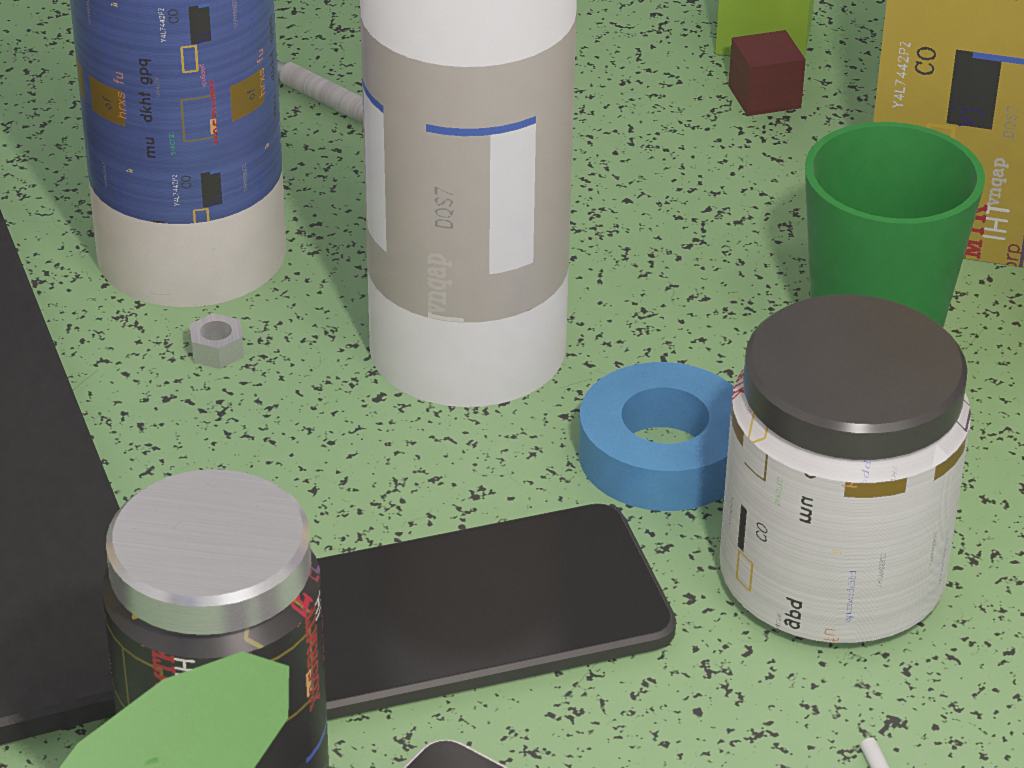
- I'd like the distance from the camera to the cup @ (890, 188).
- About 103.3 cm.
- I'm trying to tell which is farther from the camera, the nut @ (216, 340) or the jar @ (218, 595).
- The nut.
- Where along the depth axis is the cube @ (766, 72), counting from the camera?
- About 117.0 cm.
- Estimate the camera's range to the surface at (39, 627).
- About 91.4 cm.
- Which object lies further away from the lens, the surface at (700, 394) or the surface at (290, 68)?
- The surface at (290, 68).
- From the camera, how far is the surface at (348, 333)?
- About 106.0 cm.
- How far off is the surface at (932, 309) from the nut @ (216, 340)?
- About 27.0 cm.
